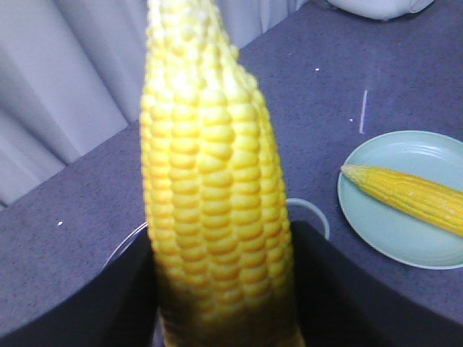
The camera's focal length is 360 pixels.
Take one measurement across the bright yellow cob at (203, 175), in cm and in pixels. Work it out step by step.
Real size ≈ 3.8 cm
Endpoints: (144, 183), (280, 166)
Size in the image = √((280 - 144)² + (183 - 166)²) = 137 px
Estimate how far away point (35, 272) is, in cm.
51.9
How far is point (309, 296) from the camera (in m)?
0.097
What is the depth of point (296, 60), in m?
0.670
